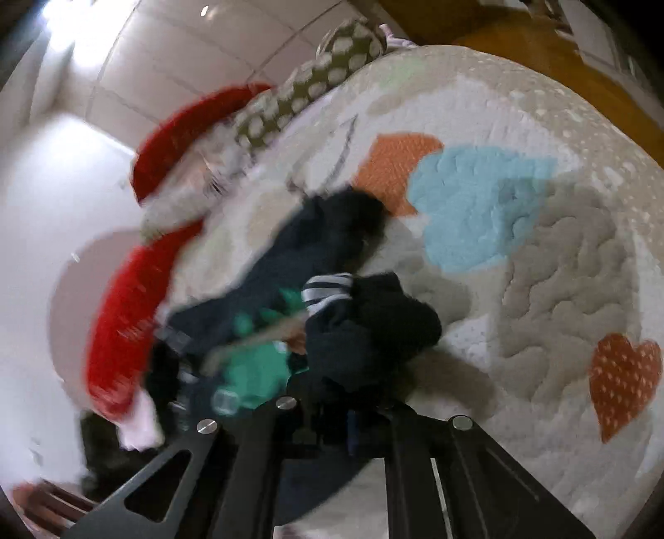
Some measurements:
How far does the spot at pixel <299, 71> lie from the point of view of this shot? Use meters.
Looks like 0.394 meters.
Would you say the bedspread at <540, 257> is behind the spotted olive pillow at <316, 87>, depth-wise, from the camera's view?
no
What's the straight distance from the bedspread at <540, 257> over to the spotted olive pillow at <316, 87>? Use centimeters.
About 50.2 centimeters, straight-line.
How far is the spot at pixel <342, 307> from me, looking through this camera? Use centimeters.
Maybe 10.1 centimeters.
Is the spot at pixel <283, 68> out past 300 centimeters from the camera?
no
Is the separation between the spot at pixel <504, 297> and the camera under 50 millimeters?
no
